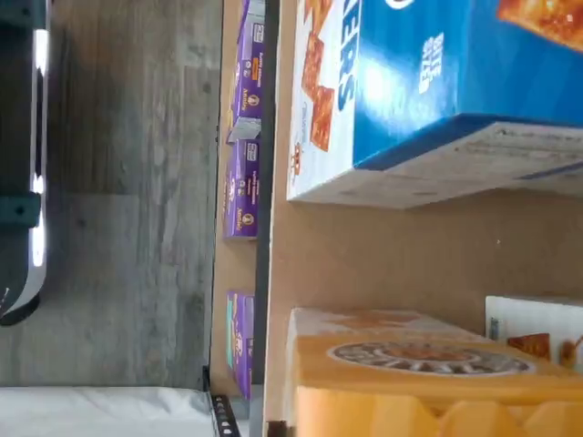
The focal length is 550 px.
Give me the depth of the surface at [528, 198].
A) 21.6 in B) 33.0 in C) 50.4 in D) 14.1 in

D)

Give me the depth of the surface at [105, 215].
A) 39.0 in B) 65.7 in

A)

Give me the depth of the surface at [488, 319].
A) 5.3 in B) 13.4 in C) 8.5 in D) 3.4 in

B)

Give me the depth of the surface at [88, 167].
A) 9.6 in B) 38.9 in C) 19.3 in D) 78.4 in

B)

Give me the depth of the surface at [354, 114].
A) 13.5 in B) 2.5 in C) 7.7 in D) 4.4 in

C)

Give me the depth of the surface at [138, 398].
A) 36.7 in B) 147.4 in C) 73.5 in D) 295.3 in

A)

